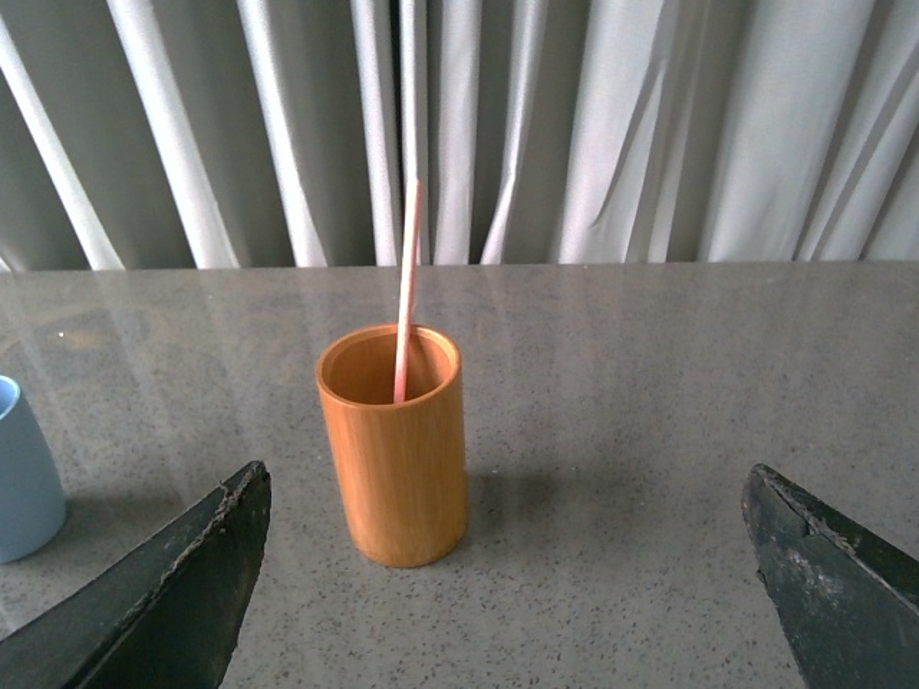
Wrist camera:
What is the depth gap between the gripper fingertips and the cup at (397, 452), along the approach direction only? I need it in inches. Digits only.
6.2
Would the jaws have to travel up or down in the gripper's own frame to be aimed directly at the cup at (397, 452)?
down
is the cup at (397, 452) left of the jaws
Yes.
